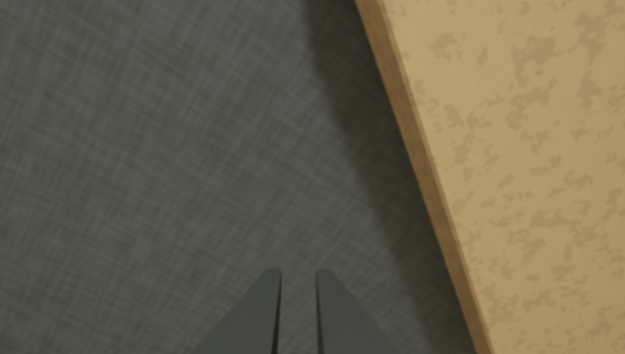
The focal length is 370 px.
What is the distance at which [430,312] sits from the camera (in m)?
0.128

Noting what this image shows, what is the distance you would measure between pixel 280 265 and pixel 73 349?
0.082 m

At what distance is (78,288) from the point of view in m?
0.116

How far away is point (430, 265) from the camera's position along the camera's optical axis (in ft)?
0.394

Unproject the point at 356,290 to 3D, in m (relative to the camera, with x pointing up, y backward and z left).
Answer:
(-0.038, -0.122, -0.014)

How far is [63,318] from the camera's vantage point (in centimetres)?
12.0

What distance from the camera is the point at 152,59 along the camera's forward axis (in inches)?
3.55

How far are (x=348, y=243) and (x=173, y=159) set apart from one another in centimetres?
5.8

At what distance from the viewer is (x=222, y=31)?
0.291 ft

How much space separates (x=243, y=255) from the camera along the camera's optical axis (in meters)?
0.114

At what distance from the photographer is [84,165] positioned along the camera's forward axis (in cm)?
10.0

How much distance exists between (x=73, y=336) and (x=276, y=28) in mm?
123

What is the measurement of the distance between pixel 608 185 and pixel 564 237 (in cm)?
1.5

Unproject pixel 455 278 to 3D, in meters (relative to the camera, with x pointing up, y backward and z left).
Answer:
(-0.031, -0.113, -0.043)
